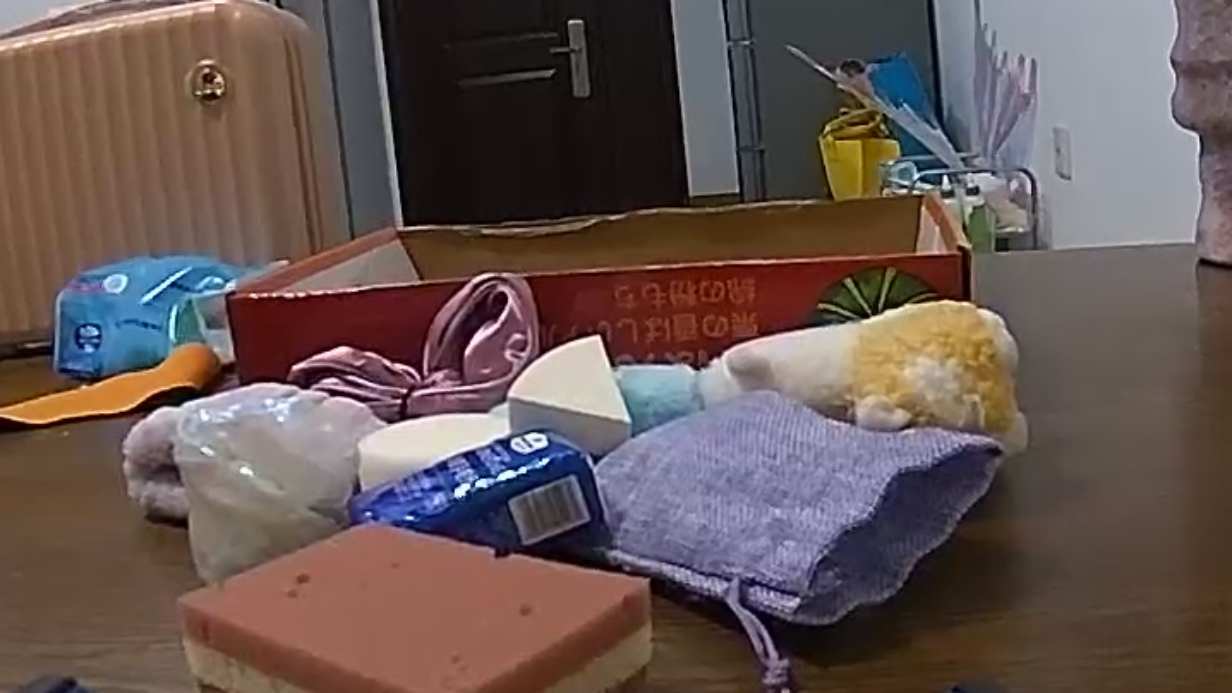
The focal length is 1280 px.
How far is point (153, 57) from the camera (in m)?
0.840
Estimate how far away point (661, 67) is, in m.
4.995
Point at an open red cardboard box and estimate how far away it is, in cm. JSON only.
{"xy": [656, 275], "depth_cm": 51.7}
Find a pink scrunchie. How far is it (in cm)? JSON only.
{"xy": [474, 326], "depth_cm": 51.7}
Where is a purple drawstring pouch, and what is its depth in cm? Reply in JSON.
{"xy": [791, 500], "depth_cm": 33.9}
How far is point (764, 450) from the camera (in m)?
0.367
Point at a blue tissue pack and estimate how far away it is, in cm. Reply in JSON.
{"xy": [489, 500], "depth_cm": 37.9}
